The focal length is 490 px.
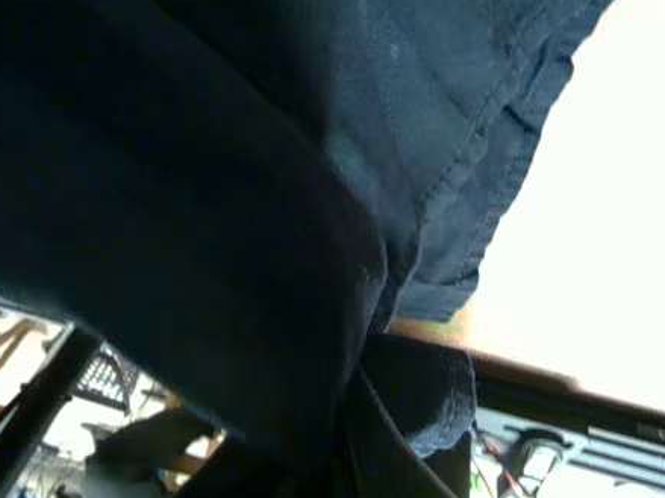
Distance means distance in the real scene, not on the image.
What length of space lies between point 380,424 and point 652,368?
0.300 metres

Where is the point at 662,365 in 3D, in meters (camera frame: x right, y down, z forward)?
(0.192, 0.068, 0.293)

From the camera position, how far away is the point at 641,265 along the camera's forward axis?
0.247 m

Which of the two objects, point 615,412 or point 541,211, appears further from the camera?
point 615,412

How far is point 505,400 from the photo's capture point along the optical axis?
327mm

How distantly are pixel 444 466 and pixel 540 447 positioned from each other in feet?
0.267

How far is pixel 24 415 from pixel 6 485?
40mm

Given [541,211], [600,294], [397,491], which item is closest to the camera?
[397,491]

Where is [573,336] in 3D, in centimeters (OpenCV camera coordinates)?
(14.1, 5.1, 29.3)

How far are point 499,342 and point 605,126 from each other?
0.504 ft

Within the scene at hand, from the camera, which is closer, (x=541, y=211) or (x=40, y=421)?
(x=541, y=211)

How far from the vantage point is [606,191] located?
0.223 m

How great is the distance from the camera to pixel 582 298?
27.0cm

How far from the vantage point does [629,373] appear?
0.304 m

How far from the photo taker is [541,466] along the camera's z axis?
1.161 feet

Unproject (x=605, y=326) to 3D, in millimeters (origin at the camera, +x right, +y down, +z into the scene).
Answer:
(153, 43, 281)

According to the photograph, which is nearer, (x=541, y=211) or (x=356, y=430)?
(x=356, y=430)

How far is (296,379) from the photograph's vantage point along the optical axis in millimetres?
76

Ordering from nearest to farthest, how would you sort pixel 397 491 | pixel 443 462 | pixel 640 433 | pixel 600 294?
pixel 397 491, pixel 600 294, pixel 443 462, pixel 640 433

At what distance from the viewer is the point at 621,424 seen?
32.6cm

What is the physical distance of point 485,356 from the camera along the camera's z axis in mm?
324

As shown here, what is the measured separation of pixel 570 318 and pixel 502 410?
3.19 inches

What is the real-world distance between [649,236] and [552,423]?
14.7cm
